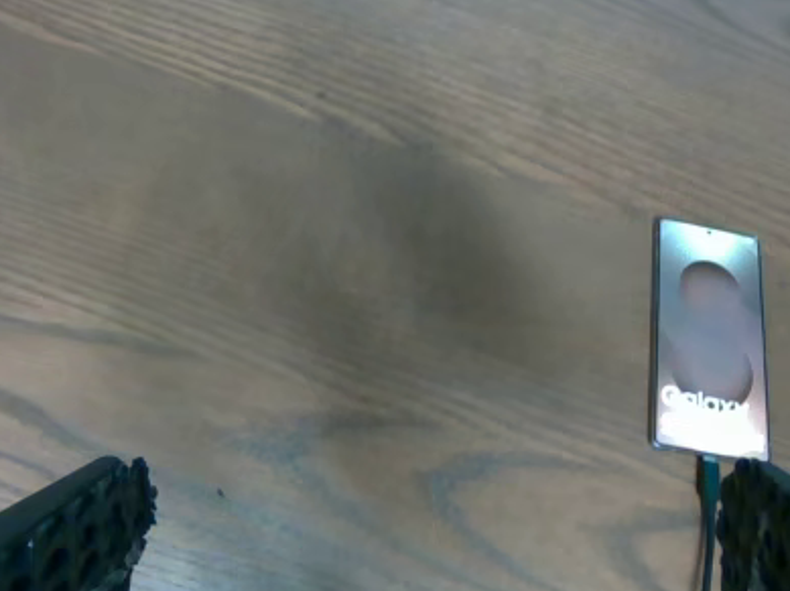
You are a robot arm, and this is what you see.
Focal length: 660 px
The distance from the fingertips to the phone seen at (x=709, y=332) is 39.2 centimetres.
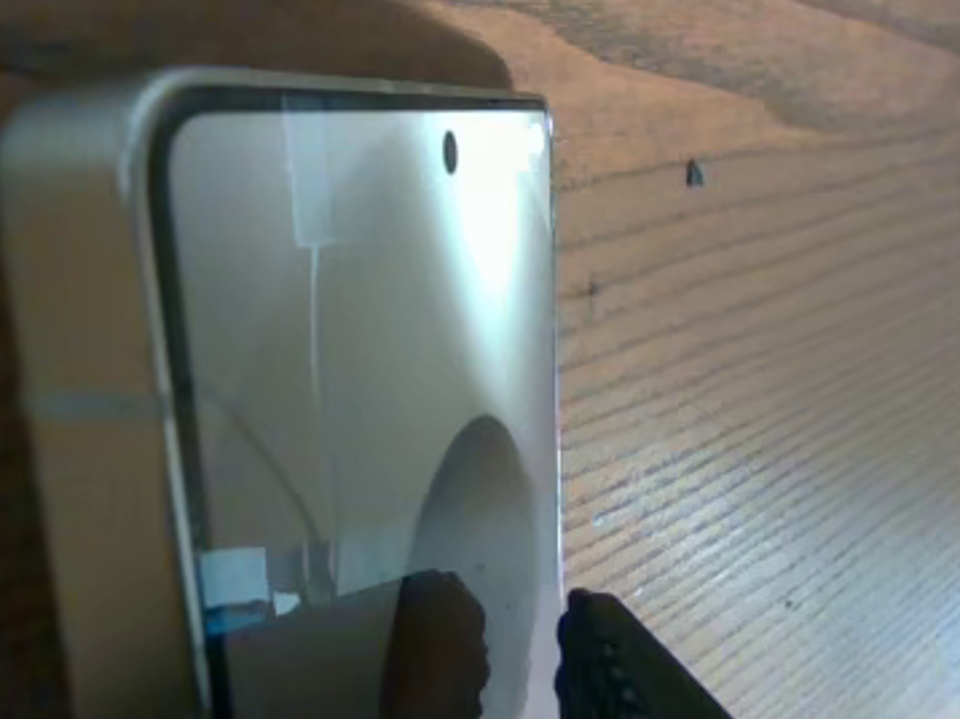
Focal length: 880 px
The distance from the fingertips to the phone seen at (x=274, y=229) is 5.1 centimetres.
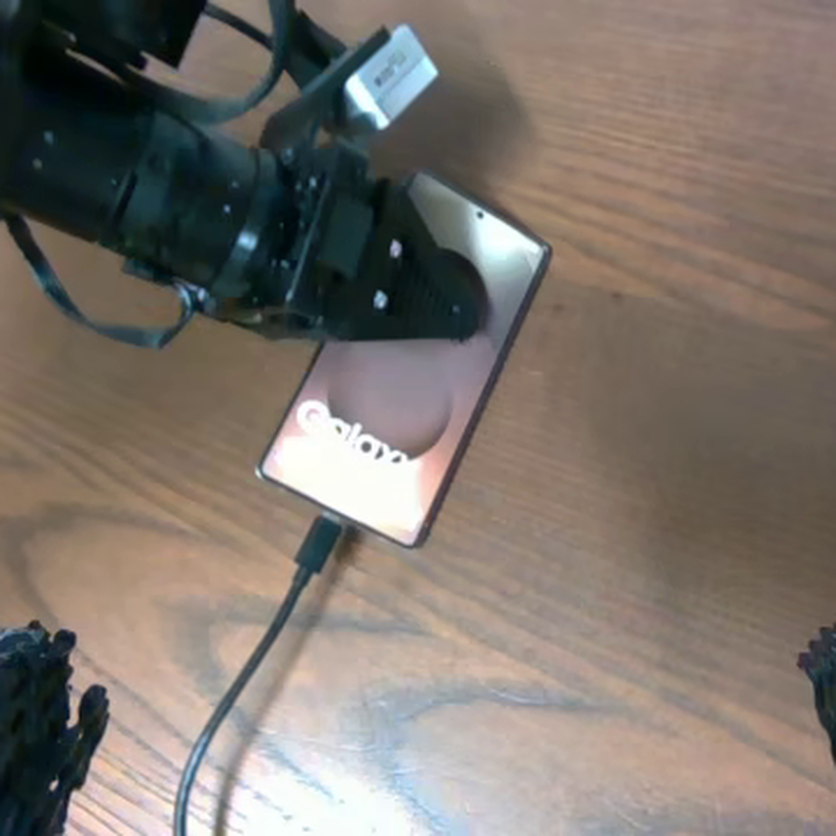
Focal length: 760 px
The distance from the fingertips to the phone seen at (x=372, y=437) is 25.0 centimetres.
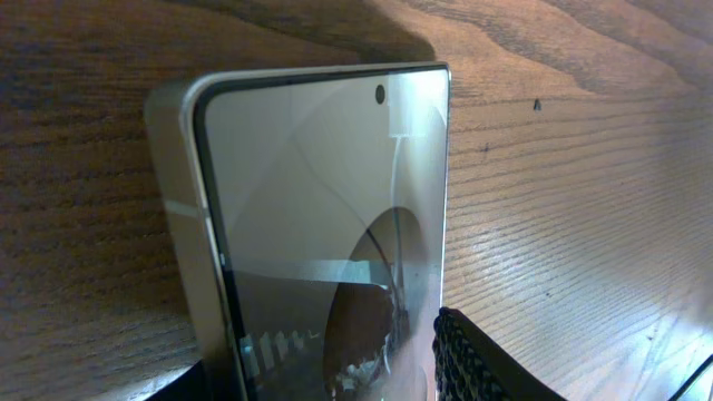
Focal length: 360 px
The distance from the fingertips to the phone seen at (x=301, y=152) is 5.0 centimetres.
